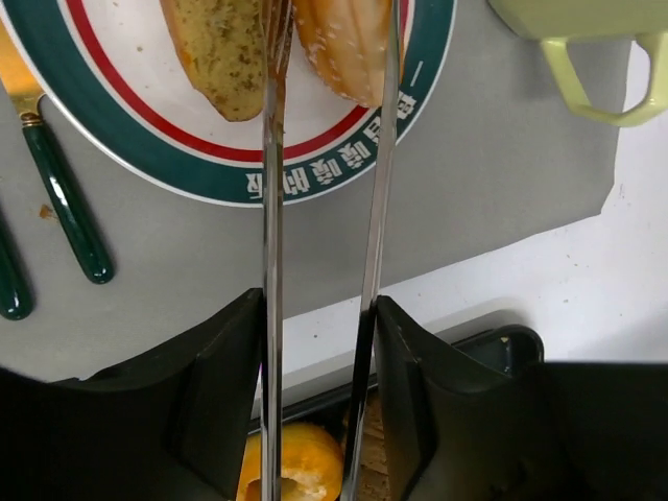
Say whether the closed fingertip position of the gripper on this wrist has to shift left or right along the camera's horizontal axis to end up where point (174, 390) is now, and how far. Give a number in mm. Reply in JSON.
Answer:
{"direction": "left", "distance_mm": 21}

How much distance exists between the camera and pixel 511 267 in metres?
0.317

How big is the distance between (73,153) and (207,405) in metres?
0.167

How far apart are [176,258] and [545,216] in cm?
25.2

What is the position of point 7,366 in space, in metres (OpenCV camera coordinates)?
(-0.175, 0.060, 0.218)

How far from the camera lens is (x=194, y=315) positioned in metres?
0.242

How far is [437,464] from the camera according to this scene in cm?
6.3

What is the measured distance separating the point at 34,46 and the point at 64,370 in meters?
0.166

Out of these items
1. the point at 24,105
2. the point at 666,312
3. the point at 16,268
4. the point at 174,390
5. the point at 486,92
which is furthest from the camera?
the point at 666,312

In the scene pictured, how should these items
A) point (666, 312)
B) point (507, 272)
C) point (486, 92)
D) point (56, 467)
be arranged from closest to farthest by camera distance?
point (56, 467) < point (486, 92) < point (507, 272) < point (666, 312)

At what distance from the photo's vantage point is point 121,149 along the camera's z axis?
18.4 centimetres

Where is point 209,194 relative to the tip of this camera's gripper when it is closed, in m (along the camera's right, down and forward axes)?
(-0.055, -0.046, 0.052)

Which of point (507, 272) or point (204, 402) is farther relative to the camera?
point (507, 272)

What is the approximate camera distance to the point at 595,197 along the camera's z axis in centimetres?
30.2

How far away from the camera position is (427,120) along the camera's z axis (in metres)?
0.243

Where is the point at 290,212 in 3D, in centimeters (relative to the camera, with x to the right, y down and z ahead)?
(-2.5, -2.4, 23.7)

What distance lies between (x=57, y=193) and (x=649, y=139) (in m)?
0.400

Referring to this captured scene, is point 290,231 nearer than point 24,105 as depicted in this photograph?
No

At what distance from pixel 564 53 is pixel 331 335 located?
0.713 feet

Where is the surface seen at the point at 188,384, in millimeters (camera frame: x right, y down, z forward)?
(-27, 24, 76)

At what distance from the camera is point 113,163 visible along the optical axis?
0.202 meters

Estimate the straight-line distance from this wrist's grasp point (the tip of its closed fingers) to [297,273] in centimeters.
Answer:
10.4

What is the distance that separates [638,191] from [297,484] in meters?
0.351

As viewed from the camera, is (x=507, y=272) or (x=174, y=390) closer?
(x=174, y=390)

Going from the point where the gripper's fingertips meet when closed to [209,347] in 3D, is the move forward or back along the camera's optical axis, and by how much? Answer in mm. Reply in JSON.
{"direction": "back", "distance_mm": 58}

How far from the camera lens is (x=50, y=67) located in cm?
16.7

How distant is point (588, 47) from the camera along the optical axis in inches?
10.24
